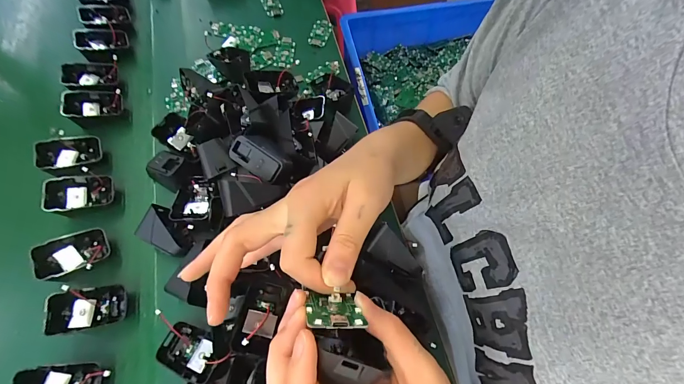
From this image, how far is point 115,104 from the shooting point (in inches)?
19.04

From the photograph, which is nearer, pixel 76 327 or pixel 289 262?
pixel 289 262

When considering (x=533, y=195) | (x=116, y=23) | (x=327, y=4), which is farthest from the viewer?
(x=327, y=4)

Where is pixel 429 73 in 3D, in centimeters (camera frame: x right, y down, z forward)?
(21.2, -29.0, 80.6)

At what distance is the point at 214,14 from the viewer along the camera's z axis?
0.580 metres

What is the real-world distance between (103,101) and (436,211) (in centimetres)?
48.6

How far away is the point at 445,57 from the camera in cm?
82.2

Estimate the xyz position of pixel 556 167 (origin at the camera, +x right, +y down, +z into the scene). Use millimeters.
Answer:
(124, -14, 192)

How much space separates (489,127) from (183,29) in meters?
0.548

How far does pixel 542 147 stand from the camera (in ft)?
0.667

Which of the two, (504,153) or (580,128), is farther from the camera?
(504,153)

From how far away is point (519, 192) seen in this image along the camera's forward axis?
21.3 cm

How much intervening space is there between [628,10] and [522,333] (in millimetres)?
196

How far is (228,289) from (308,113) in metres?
0.327

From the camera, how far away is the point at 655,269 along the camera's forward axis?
0.152 meters

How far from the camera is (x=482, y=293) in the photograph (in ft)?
0.835

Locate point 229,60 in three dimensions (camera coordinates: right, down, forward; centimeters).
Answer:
(-17.1, -20.0, 50.3)

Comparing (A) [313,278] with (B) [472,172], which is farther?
(B) [472,172]

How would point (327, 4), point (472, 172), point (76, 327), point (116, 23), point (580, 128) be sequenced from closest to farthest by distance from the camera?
point (580, 128) < point (472, 172) < point (76, 327) < point (116, 23) < point (327, 4)

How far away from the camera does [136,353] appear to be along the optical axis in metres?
0.356

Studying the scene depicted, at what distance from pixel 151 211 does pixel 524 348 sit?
37.6 cm

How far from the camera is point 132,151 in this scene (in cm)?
47.9

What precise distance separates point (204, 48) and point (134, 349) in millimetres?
425
